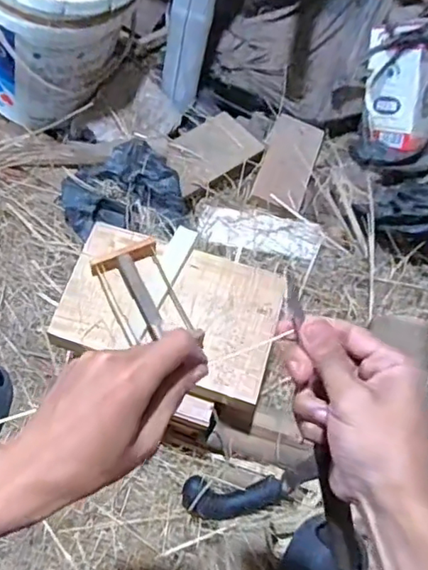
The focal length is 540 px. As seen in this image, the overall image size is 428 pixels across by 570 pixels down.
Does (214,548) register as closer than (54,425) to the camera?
No

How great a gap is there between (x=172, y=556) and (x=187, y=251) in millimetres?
425

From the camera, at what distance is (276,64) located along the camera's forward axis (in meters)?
1.18

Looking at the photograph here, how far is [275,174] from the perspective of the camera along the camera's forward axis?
1.12 meters

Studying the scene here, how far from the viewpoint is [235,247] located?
1009 millimetres

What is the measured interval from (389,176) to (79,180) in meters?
0.61

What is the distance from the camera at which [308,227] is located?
41.42 inches

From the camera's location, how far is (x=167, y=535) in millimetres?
750

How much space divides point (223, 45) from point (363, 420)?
1041mm

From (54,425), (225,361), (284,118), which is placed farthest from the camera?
(284,118)

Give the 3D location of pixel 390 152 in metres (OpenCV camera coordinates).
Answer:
(0.325, -0.252, 1.154)

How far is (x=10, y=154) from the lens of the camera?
99.4 centimetres

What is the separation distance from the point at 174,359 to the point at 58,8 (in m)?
0.69

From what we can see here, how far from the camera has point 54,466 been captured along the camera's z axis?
277 millimetres

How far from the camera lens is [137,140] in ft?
3.23

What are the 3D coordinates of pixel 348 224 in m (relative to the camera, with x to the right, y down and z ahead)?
(0.242, -0.112, 1.112)

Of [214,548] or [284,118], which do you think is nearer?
[214,548]

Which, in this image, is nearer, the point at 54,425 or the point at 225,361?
the point at 54,425

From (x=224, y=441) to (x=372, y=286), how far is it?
391mm

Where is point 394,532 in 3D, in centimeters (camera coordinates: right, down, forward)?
(9.3, 13.3, 30.8)

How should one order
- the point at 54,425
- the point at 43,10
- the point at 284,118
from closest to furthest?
the point at 54,425
the point at 43,10
the point at 284,118

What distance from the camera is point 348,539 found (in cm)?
36.3

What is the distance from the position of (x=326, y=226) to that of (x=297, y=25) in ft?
1.39
